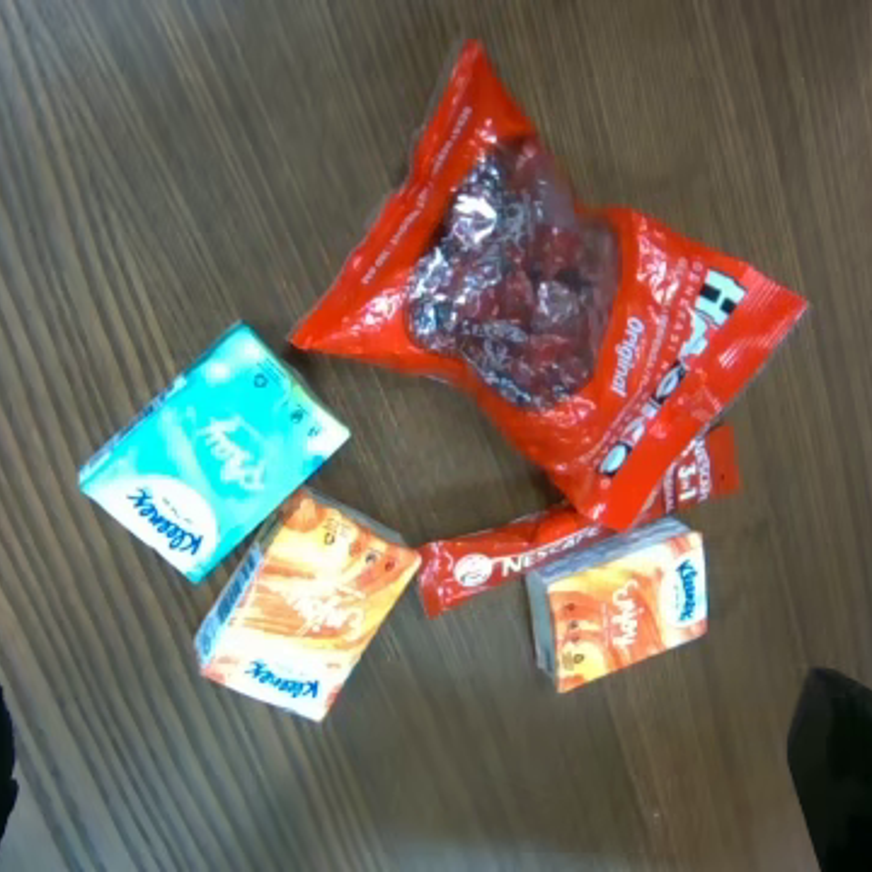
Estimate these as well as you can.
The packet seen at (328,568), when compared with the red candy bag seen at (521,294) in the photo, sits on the left.
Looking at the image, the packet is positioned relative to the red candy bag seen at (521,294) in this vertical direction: down.
